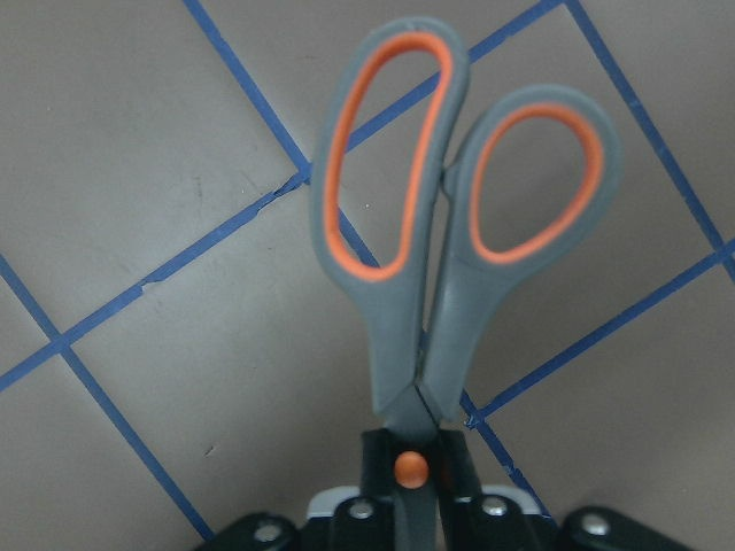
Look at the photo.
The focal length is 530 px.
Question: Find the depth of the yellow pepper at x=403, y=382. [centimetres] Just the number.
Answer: No yellow pepper in this image

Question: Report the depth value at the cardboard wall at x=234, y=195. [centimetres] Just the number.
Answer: Cardboard wall not visible

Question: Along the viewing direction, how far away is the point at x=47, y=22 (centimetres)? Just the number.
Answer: 39.5

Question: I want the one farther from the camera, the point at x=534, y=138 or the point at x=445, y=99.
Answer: point at x=534, y=138

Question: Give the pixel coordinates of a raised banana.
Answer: Raised banana not found

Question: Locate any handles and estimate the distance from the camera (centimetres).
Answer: x=419, y=264, 13.9 centimetres

